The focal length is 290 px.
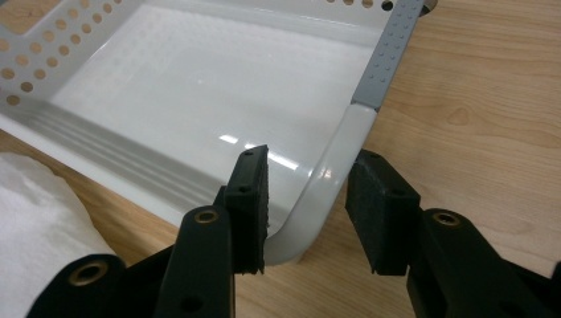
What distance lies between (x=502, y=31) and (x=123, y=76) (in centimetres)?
31.0

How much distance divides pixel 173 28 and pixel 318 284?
0.261 m

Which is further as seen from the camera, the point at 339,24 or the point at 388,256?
the point at 339,24

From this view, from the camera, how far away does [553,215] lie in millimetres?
151

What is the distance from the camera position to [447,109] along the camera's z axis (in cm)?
18.9

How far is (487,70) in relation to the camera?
19.7 cm

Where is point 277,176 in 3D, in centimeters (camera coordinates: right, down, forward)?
(-0.2, 1.2, 18.5)

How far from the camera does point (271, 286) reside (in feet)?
0.524

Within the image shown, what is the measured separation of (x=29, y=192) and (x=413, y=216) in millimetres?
258

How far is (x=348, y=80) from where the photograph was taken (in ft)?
0.683

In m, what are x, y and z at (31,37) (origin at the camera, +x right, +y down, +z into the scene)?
(-0.208, -0.101, 0.239)

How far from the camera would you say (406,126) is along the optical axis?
0.189 m

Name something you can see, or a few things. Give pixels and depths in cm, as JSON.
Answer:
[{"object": "cloth", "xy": [41, 199], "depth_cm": 20.6}]

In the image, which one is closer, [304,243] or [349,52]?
[304,243]

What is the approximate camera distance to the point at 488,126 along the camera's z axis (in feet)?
0.587

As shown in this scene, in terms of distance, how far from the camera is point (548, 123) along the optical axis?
0.567 feet

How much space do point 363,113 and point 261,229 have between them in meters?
0.060

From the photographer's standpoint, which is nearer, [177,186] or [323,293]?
[323,293]
